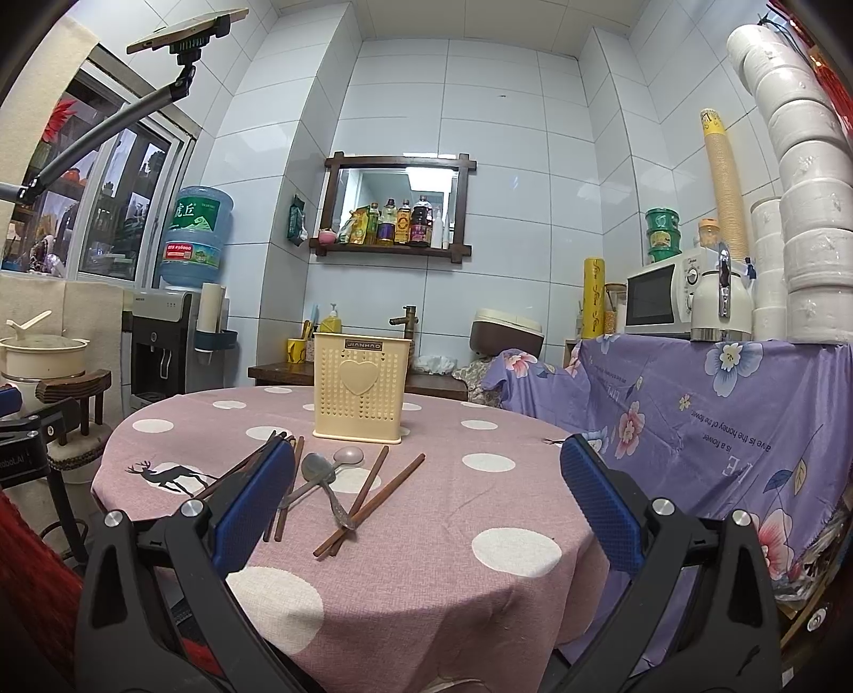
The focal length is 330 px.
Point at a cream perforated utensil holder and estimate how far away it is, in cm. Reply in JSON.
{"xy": [360, 373], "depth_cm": 46.2}
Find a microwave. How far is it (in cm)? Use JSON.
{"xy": [661, 289], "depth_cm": 85.8}
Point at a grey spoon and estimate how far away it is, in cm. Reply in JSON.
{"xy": [318, 470], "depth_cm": 32.6}
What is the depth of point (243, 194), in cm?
114.9
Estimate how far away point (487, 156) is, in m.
1.504
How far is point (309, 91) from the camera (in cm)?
113.0
